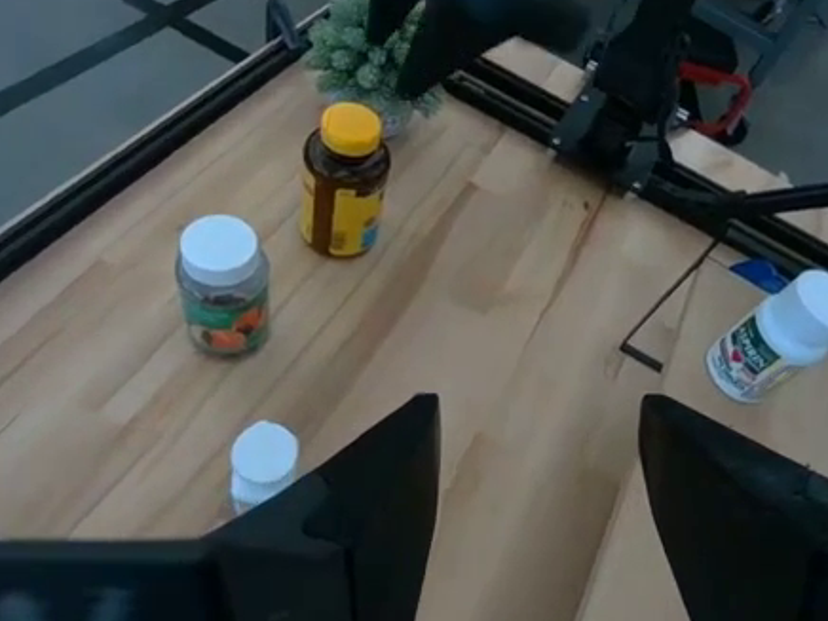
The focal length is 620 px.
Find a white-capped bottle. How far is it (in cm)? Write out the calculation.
Location: (783, 338)
Edge pixels: (759, 306), (807, 366)
Size in the image = √((807 - 759)² + (366 - 306)²) = 77 px
Actual size ≈ 4.6 cm
Distance = focal length × actual size / size in the image = 620 × 4.6 / 77 = 37.0 cm
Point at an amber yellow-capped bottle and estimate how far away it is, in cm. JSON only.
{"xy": [344, 145], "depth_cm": 48.3}
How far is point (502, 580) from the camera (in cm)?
46.3
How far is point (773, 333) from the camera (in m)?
0.38
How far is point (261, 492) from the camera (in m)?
0.38
